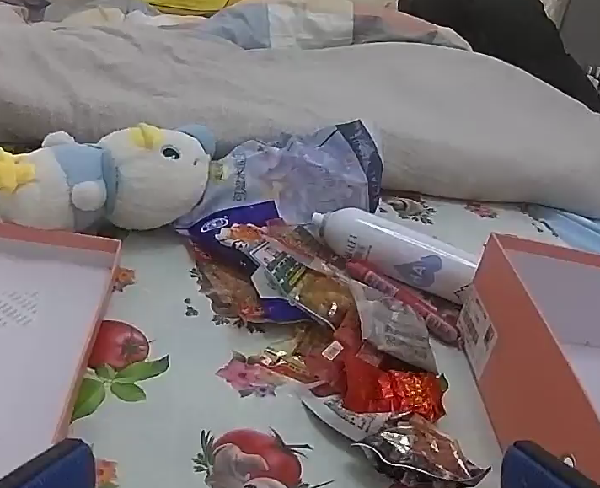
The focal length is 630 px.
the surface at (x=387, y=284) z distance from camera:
67 centimeters
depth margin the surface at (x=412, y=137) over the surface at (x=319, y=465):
46 centimeters
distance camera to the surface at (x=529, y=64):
138 centimeters
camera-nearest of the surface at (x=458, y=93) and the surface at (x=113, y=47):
the surface at (x=113, y=47)
